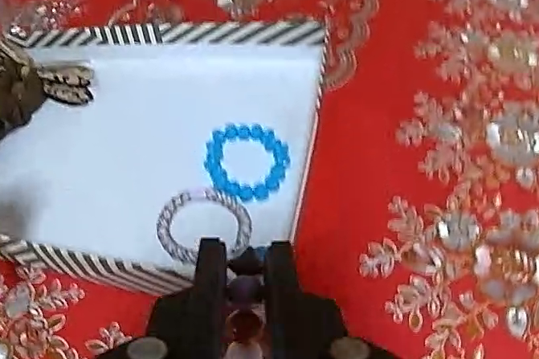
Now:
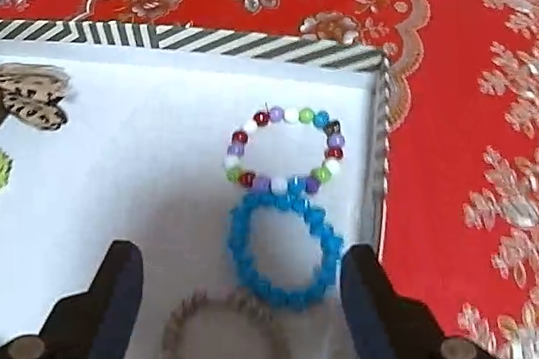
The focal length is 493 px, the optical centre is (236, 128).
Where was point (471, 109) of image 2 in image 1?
[406, 68]
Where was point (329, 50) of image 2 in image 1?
[286, 31]
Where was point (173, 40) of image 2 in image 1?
[172, 35]
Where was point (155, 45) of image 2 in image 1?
[159, 40]
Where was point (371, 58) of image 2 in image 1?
[318, 33]
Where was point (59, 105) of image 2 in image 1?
[87, 87]
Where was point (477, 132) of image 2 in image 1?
[410, 83]
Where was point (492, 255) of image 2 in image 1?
[419, 163]
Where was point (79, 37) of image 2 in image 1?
[102, 39]
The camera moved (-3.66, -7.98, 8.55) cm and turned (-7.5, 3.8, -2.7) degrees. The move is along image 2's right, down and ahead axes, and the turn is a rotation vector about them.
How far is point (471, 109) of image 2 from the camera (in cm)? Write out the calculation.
Same point in image 1: (406, 68)
Lens distortion: too large to triangulate
Depth ≈ 29.2 cm
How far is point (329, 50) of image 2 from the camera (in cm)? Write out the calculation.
Same point in image 1: (286, 31)
Lens distortion: small
Corrected for the turn = (286, 31) rotated by (7.5, -3.8, 2.7) degrees = (260, -36)
Shift in y = -36 − 50 = -86 px
Pixels from centre = -36 − 128 = -164 px
Depth = (focal length × move down − pixels from centre × move ahead) ÷ shift = (493 × (-7.98) − (-164) × 8.55) ÷ (-86) = (-3934.14 − (-1402.2)) ÷ (-86) = -2531.94 ÷ (-86) = 29.4 cm
